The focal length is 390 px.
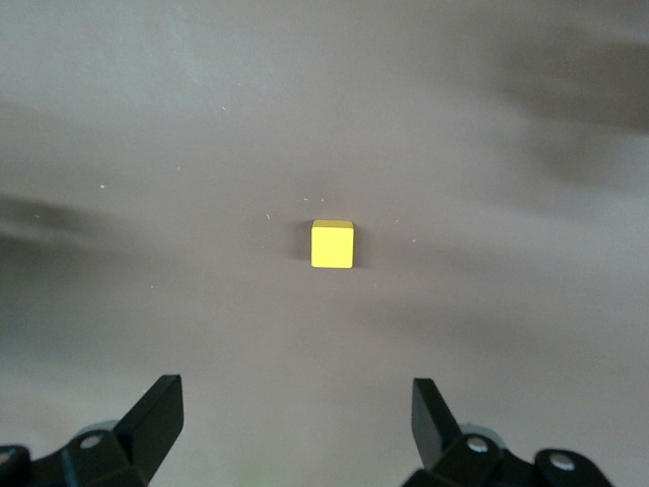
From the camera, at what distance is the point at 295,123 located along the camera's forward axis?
0.48 meters

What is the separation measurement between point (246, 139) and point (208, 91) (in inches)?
2.83

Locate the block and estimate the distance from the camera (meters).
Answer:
[333, 245], 0.466 meters

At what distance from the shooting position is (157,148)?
49.4 centimetres

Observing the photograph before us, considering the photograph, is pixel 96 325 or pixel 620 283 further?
pixel 96 325

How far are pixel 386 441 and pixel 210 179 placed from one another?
0.46m

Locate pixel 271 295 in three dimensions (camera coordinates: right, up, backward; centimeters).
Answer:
(-7.7, -6.9, -53.9)

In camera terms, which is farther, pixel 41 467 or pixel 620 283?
pixel 620 283

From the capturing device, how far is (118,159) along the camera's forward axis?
49.9 cm

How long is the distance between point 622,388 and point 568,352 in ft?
0.33

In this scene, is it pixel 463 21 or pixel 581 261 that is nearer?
pixel 463 21

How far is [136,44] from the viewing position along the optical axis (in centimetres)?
46.4

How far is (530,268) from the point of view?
51.7cm

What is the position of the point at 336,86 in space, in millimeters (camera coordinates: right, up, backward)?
(11, 190, -469)

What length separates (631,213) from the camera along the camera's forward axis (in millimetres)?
495

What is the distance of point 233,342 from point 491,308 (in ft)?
1.19

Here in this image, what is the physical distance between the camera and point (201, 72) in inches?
18.48

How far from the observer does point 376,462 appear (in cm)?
60.4
